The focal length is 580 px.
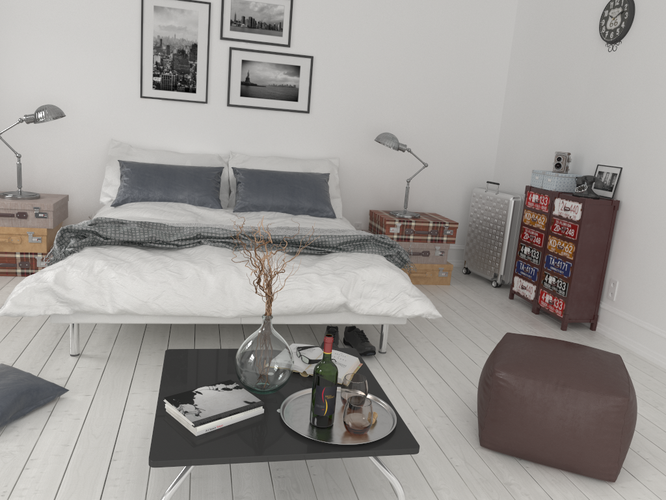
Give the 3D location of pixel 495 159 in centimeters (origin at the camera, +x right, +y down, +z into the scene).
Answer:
(159, -88, 562)

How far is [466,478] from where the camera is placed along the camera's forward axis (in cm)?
220

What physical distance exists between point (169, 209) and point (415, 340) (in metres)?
2.01

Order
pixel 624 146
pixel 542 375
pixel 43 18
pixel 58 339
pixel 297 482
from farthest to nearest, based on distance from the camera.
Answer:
1. pixel 43 18
2. pixel 624 146
3. pixel 58 339
4. pixel 542 375
5. pixel 297 482

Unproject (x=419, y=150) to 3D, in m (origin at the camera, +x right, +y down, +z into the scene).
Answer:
(0.82, -0.94, 5.43)

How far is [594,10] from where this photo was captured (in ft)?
14.0

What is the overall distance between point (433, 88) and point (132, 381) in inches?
151

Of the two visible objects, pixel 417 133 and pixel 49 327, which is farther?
pixel 417 133

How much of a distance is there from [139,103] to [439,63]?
8.80 feet

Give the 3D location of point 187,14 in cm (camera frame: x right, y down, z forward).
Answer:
(-119, -193, 474)

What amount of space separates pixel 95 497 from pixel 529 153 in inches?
171

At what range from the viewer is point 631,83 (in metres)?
3.87

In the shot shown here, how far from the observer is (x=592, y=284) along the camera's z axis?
4026 mm

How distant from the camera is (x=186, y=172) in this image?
4.51m

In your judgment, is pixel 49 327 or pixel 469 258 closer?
pixel 49 327

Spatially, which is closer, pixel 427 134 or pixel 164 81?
pixel 164 81

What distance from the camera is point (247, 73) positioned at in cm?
494

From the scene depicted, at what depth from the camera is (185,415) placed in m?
1.79

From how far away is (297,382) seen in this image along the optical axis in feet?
7.14

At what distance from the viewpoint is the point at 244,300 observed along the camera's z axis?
294 cm

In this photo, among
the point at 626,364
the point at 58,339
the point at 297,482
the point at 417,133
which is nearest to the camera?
the point at 297,482

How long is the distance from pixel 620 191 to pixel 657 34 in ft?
3.32

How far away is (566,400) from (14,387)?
7.24ft
